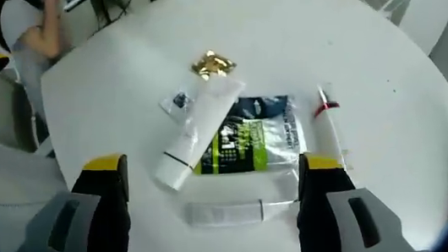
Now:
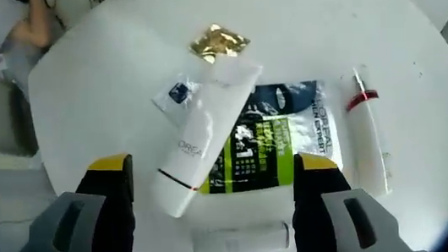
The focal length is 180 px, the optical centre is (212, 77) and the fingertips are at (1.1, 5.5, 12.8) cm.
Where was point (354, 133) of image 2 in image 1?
[319, 135]
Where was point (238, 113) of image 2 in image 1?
[224, 116]
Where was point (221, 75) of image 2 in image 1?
[214, 89]
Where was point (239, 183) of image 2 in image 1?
[223, 167]
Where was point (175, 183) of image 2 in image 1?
[177, 162]
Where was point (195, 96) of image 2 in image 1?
[193, 103]
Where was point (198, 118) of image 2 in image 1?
[194, 118]
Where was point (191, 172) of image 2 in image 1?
[189, 156]
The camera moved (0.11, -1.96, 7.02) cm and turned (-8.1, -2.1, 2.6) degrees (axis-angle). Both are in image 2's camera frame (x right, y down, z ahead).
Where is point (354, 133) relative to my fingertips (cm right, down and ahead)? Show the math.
Same point in image 1: (319, 135)
Lens distortion: too large to triangulate
Estimated depth ≈ 15.6 cm
Right of the camera ≈ 16.9 cm
Down from the camera ≈ 6.7 cm
Offset = (right, down, depth) - fingertips = (16.9, 6.7, 15.6) - (1.1, 5.5, 12.8) = (15.8, 1.2, 2.8) cm
If I closed now, would that point be between the fingertips? no
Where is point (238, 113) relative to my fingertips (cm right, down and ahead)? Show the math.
Same point in image 1: (224, 116)
Lens distortion: small
With the camera's turn undone = (224, 116) rotated by (8.1, 2.1, -2.6) degrees = (232, 89)
Parallax in y = 89 - 113 = -24 px
Pixels from centre = 89 - 77 = 12 px
Depth = (focal length · move down - pixels from centre · move ahead) / parallax = (180 · (-1.96) - 12 · 7.02) / (-24) = (-352.8 - 84.24) / (-24) = -437.04 / (-24) = 18.2 cm
Right of the camera = (x - centre x) · depth / focal length = (238 - 212) · 18.2 / 180 = 2.6 cm
Down from the camera = (y - centre y) · depth / focal length = (113 - 77) · 18.2 / 180 = 3.6 cm
Offset = (right, down, depth) - fingertips = (2.6, 3.6, 18.2) - (1.1, 5.5, 12.8) = (1.5, -1.9, 5.4) cm
If I closed now, would that point be between the fingertips? no
